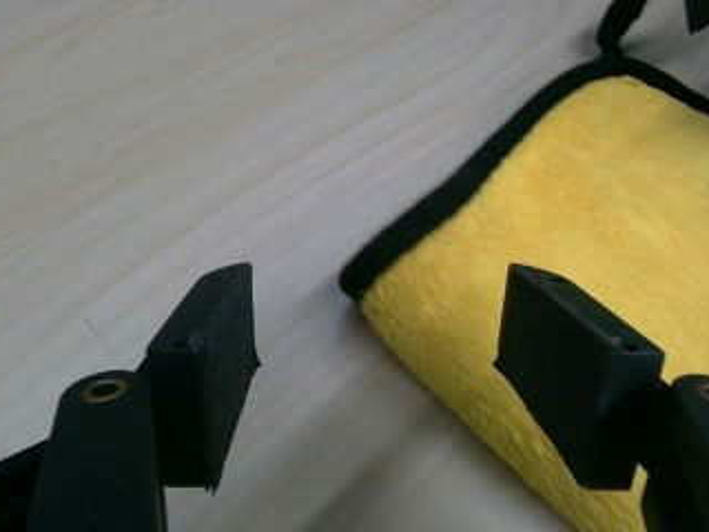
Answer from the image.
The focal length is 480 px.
Question: What depth does the camera see the spot at pixel (83, 85) at (cm)? Digits only.
Answer: 19.8

Question: Could you estimate how far the spot at pixel (446, 424) is from the camera (cm)? Digits only.
Answer: 13.3

Question: Not the pixel distance, the real one: how far is the spot at pixel (83, 85) from the spot at pixel (384, 433) (cm)? Digits only.
Answer: 18.5

Question: Could you estimate how far the spot at pixel (213, 60) is from the camera (cm)? Digits only.
Answer: 21.2

Question: What's the depth to the spot at pixel (508, 100) (cm)? Digits only.
Answer: 21.0

Question: which one closer to camera, the spot at pixel (492, 391) or the spot at pixel (364, 58)?
Answer: spot at pixel (492, 391)

